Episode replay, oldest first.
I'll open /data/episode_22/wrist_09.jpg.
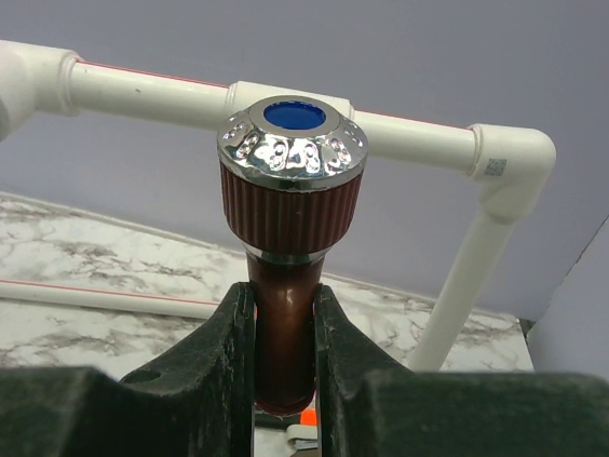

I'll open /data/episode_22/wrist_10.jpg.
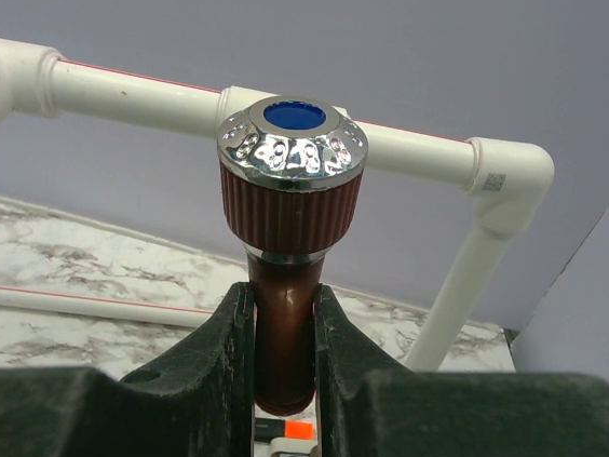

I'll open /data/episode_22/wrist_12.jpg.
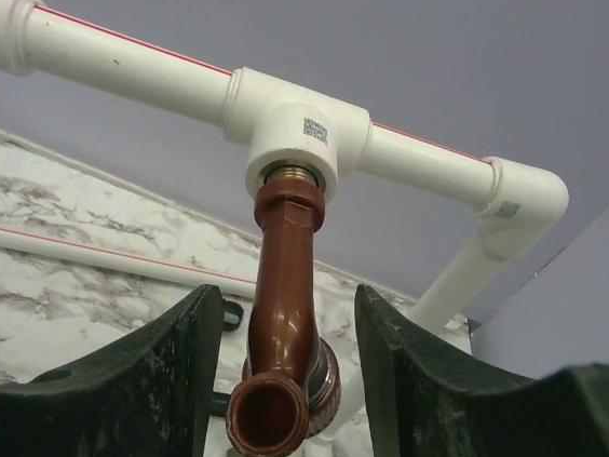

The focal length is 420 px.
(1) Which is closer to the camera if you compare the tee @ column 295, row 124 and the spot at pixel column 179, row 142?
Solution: The tee @ column 295, row 124
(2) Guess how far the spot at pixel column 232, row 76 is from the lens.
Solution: 0.179 meters
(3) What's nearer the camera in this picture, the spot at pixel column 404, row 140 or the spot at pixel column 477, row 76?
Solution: The spot at pixel column 404, row 140
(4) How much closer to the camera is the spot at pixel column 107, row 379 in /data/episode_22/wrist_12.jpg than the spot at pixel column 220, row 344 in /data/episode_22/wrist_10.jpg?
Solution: 0.022 meters
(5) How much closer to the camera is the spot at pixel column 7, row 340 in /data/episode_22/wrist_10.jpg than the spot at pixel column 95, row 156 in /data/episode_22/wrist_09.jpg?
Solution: 0.189 meters
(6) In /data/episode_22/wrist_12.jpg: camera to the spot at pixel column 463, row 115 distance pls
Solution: 0.519 meters
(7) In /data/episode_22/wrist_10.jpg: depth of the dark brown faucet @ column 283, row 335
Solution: 0.120 meters
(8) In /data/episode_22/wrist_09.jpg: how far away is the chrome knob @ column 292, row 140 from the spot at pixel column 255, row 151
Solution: 0.009 meters
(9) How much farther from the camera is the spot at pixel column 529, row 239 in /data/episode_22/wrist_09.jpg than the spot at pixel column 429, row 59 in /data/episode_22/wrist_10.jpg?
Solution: 0.121 meters
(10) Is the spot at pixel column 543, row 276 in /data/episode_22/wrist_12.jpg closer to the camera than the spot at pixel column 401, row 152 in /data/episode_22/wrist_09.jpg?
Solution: No
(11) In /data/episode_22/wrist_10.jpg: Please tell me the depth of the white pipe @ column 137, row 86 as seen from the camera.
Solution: 0.212 meters
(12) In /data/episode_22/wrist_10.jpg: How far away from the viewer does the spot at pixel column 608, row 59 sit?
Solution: 0.490 meters
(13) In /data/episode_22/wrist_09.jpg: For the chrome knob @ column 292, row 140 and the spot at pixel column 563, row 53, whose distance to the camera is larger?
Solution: The spot at pixel column 563, row 53
